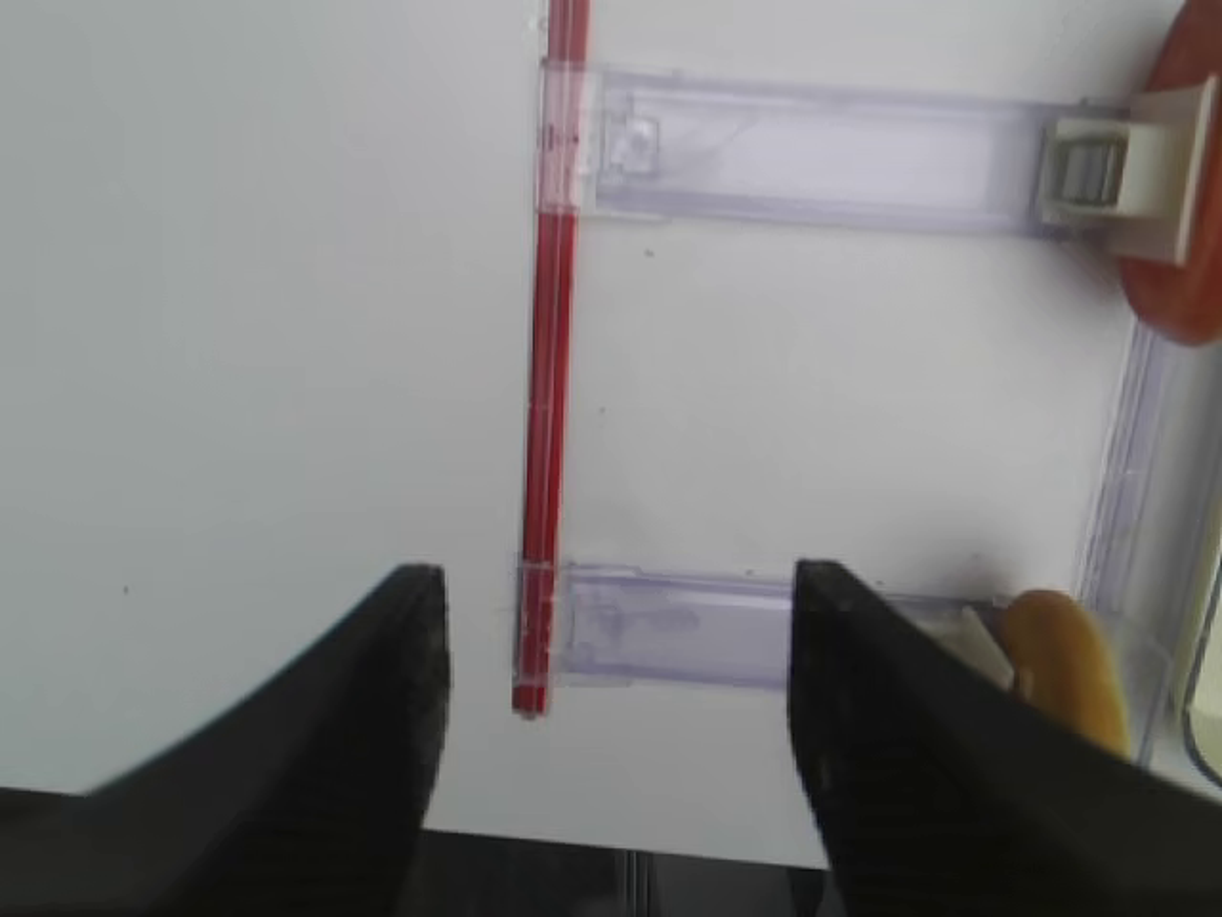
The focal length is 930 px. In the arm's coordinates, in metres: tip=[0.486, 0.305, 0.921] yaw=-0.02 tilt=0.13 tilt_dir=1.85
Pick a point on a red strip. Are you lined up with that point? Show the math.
Red strip: at (541, 587)
Spot straight below the gripper: (633, 380)
Gap right in the image ~ -0.028 m
Gap up in the image ~ -0.066 m
Image right, in the arm's axes = (cos(yaw), sin(yaw)) = (cos(-0.02), sin(-0.02)) = (1.000, -0.020)
Image up, in the arm's axes = (-sin(yaw), cos(yaw)) = (0.020, 1.000)
Move = gap right * image right + gap up * image up = -0.028 * (1.000, -0.020) + (-0.066) * (0.020, 1.000) = (-0.029, -0.065) m
New position = tip + move = (0.486, 0.305) + (-0.029, -0.065) = (0.457, 0.240) m
Distance to move = sqrt((-0.029)**2 + (-0.065)**2) = 0.071 m
Lined up (within 0.02 m)? 0.071 >= 0.02, so no
